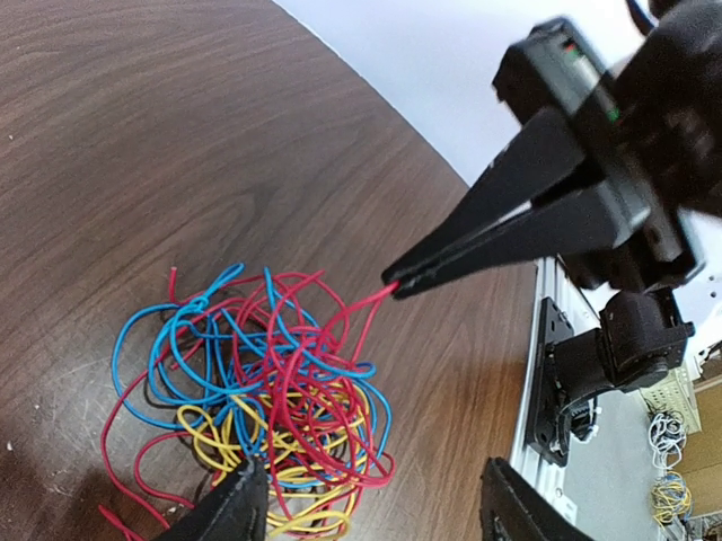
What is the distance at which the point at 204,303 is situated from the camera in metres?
0.162

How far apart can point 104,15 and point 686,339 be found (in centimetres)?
55.3

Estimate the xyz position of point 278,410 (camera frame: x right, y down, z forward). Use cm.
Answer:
(-3.8, 5.3, 14.6)

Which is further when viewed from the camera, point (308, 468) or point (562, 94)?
point (308, 468)

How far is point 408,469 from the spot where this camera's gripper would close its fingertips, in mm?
136

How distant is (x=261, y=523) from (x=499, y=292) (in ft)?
1.091

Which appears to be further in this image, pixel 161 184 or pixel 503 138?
pixel 503 138

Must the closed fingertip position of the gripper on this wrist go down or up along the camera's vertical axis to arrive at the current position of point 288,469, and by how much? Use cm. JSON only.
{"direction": "down", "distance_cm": 2.9}

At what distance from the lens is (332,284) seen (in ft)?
0.790

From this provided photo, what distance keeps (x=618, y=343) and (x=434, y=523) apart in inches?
8.63

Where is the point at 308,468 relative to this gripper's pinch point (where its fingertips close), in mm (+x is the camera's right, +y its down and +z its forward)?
(-28, 29, 59)

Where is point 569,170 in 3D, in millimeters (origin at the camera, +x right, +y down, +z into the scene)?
(59, -33, 99)

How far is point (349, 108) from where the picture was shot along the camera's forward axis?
13.74 inches

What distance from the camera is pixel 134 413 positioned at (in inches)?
5.37

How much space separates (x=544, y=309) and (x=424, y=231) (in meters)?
0.189

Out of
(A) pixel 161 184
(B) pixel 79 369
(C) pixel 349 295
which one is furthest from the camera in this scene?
(C) pixel 349 295

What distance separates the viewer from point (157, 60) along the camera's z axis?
22.3cm

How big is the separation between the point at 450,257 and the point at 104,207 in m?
0.174

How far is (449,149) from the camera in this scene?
0.480 metres

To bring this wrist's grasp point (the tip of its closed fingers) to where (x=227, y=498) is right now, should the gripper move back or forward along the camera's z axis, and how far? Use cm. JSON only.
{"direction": "back", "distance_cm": 2.5}

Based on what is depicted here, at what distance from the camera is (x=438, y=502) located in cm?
21.4

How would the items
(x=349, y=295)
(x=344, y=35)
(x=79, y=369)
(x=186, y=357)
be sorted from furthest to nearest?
(x=344, y=35) > (x=349, y=295) > (x=186, y=357) > (x=79, y=369)

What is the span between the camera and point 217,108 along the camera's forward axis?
0.242 metres

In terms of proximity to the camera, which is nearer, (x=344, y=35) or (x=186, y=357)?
(x=186, y=357)

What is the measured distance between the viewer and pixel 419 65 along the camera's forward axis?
423 mm

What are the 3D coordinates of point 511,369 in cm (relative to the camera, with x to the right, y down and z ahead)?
(13.0, 8.0, 32.8)

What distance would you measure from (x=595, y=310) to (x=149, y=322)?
623 mm
